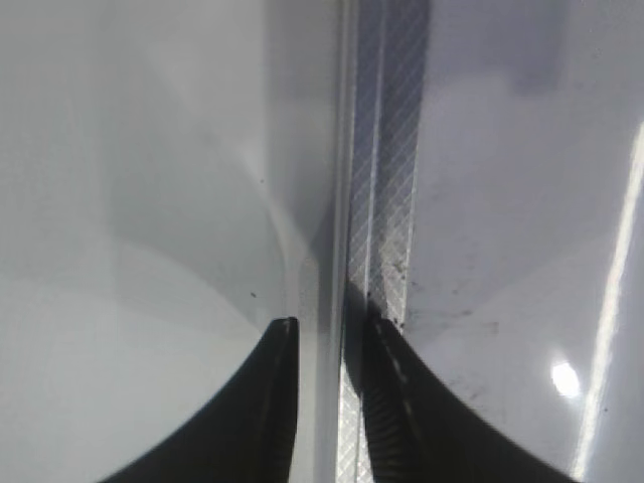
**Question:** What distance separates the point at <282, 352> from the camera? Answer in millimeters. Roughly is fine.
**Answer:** I'd estimate 98 millimeters.

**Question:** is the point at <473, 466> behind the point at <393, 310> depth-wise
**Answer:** no

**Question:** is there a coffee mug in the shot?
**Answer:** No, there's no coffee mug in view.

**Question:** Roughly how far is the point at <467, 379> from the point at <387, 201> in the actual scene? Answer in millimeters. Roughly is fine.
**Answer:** I get 56 millimeters.

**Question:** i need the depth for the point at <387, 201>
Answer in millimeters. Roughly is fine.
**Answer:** Around 112 millimeters.

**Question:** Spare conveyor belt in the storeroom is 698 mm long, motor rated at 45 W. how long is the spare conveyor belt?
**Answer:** 698 mm

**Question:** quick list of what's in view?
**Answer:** Two dark gripper fingertips, pale glossy panels, and a vertical strip or edge running between them.

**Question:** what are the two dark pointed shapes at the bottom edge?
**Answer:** They look like the gripper's own fingertips.

